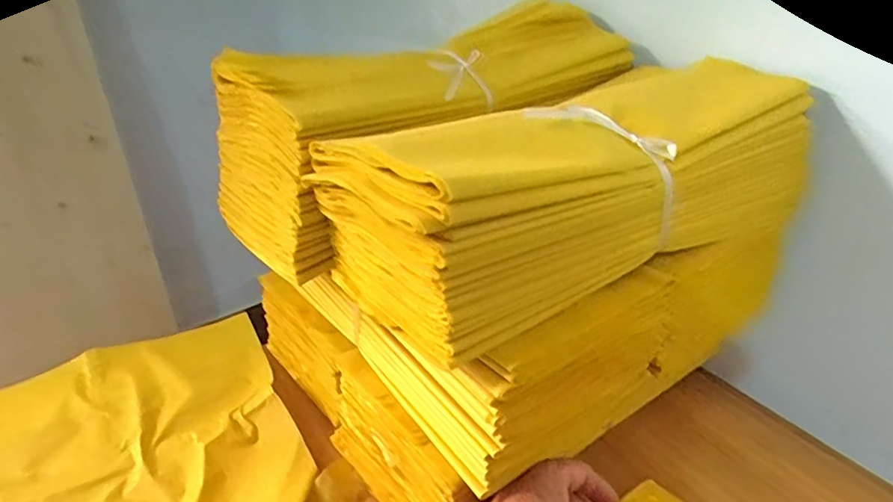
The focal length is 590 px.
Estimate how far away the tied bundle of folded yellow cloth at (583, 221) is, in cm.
39.6
